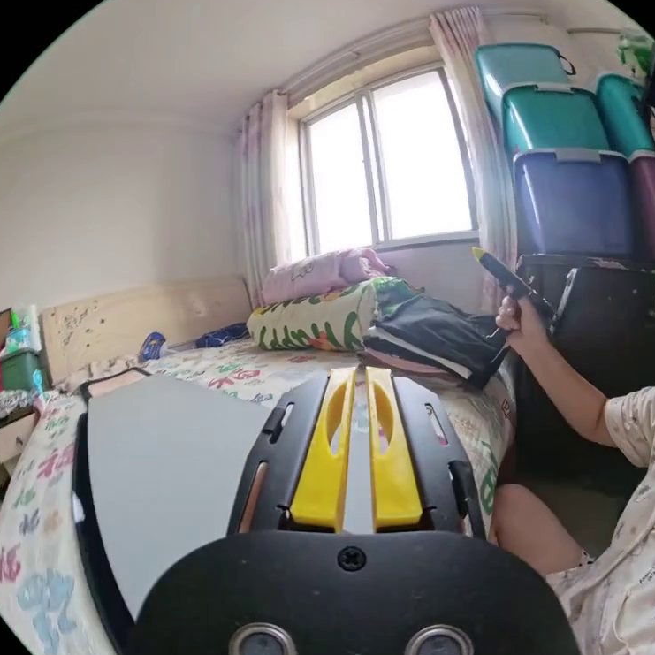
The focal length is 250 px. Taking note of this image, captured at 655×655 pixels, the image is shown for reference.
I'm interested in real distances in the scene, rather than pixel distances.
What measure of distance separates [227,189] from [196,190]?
43.7 cm

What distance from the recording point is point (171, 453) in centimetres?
51.1

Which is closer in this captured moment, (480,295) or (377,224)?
(480,295)

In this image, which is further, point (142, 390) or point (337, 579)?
point (142, 390)

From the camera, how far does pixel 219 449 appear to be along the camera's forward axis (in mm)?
518

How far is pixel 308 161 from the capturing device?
8.492 feet

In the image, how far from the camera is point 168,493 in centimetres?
36.4

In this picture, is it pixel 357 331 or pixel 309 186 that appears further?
pixel 309 186

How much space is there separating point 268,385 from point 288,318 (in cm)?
73.7

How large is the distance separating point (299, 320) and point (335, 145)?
6.920ft

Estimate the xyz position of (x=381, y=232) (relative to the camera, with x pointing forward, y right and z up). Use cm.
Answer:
(219.0, 47.4, 88.2)

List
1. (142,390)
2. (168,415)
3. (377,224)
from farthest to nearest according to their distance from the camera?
(377,224) → (142,390) → (168,415)

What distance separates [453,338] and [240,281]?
296.4 centimetres

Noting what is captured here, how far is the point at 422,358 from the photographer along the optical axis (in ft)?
2.51

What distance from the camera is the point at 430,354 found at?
738 millimetres

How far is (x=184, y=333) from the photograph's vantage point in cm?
258.2

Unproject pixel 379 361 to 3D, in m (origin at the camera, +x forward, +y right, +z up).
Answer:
(0.976, 0.209, -0.134)

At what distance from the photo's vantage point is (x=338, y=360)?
1258 mm

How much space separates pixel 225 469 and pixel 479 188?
1803mm

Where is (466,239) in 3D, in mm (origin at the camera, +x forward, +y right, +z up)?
(1525, 946, 653)

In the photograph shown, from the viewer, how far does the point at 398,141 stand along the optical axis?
188.6cm

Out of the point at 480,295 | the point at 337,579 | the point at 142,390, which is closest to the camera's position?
the point at 337,579

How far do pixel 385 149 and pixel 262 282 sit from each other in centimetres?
183.5
